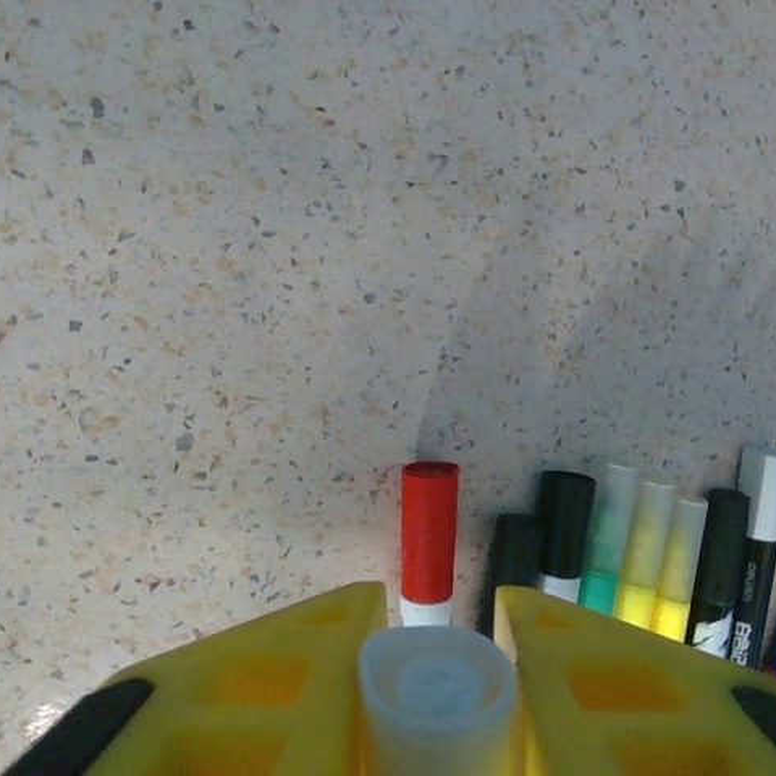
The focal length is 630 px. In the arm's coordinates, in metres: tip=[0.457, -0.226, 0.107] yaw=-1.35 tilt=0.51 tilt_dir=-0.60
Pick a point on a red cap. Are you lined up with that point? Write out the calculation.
Red cap: at (429, 531)
Spot straight below the gripper: (318, 470)
Error right in the picture: about 0.028 m
Error up in the picture: about -0.017 m
Picture right, in the arm's axes = (cos(yaw), sin(yaw)) = (cos(-1.35), sin(-1.35)) = (0.219, -0.976)
Picture up, in the arm's axes = (-sin(yaw), cos(yaw)) = (0.976, 0.219)
Move = error right * picture right + error up * picture up = 0.028 * (0.219, -0.976) + (-0.017) * (0.976, 0.219) = (-0.010, -0.031) m
Target = tip + move = (0.457, -0.226) + (-0.010, -0.031) = (0.447, -0.257) m
Distance to move = sqrt((-0.010)^2 + (-0.031)^2) = 0.033 m
Lined up (within 0.02 m)? 0.033 >= 0.02, so no
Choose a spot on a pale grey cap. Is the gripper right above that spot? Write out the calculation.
Pale grey cap: at (437, 694)
Spot straight below the gripper: (318, 470)
Error right in the picture: about -0.011 m, ignoring height (the point only appears right of the landing spot because of the viewpoint)
Error up in the picture: about 0.007 m, ignoring height (the point only appears below the landing spot because of the viewpoint)
Picture right, in the arm's axes = (cos(yaw), sin(yaw)) = (cos(-1.35), sin(-1.35)) = (0.219, -0.976)
Picture up, in the arm's axes = (-sin(yaw), cos(yaw)) = (0.976, 0.219)
Move = error right * picture right + error up * picture up = -0.011 * (0.219, -0.976) + 0.007 * (0.976, 0.219) = (0.004, 0.012) m
Target = tip + move = (0.457, -0.226) + (0.004, 0.012) = (0.461, -0.214) m
Distance to move = sqrt(0.004^2 + 0.012^2) = 0.013 m
Lined up (within 0.02 m)? 0.013 < 0.02, so yes
